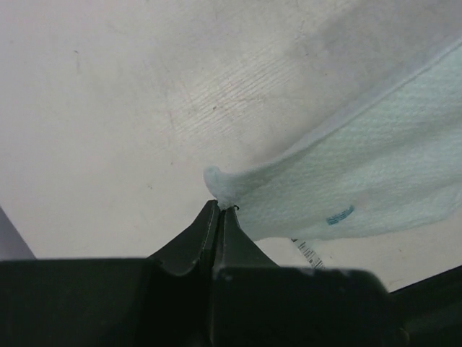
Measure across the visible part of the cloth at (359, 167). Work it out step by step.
Real size ≈ 13.0 cm
Endpoints: (334, 116), (390, 230)
Size in pixels = √((390 - 334)² + (230 - 116)²) = 127 px
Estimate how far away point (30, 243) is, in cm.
34.5
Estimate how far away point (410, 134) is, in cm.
23.7
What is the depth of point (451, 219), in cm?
28.2
